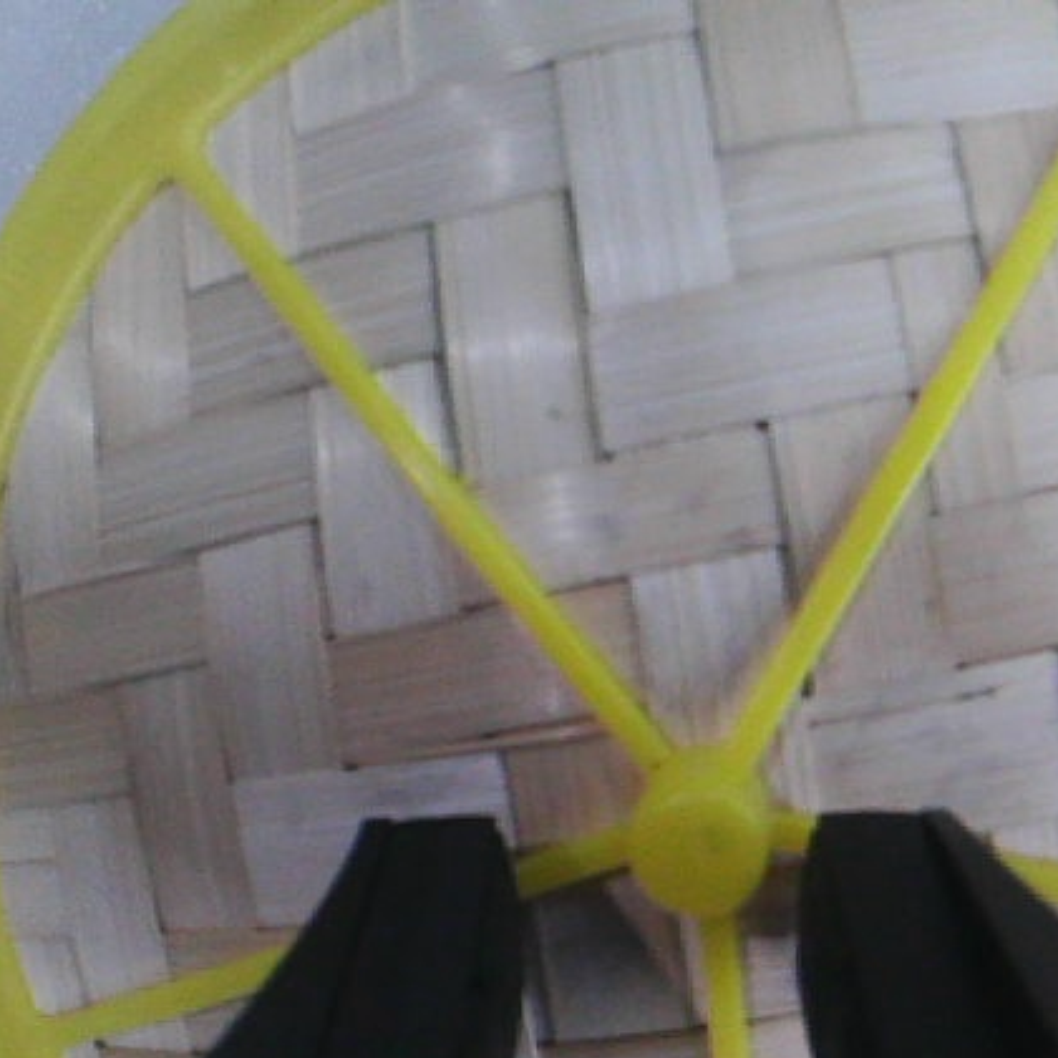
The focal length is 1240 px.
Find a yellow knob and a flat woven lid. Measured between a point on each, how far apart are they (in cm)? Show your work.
Yellow knob: at (704, 830), depth: about 12.2 cm
Flat woven lid: at (714, 454), depth: about 13.4 cm
Gap in the image plane: about 3.8 cm
Depth gap = 13.4 - 12.2 = 1.2 cm
Total distance = sqrt(gap in the image plane^2 + depth gap^2) = sqrt(3.8^2 + 1.2^2) = 4.0 cm
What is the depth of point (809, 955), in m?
0.110
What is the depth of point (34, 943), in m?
0.163
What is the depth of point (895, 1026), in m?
0.085
